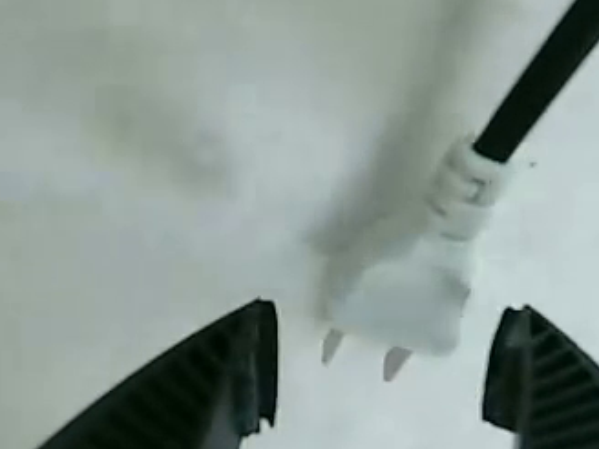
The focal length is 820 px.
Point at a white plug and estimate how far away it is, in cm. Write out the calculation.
Position in the image: (400, 283)
Edge pixels: (359, 238), (472, 272)
Apparent size = √((472 - 359)² + (272 - 238)²) = 118 px
True size ≈ 1.9 cm
Depth = focal length × true size / apparent size = 820 × 1.9 / 118 = 13.2 cm
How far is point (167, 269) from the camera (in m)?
0.14
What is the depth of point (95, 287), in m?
0.15
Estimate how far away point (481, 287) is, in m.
0.14
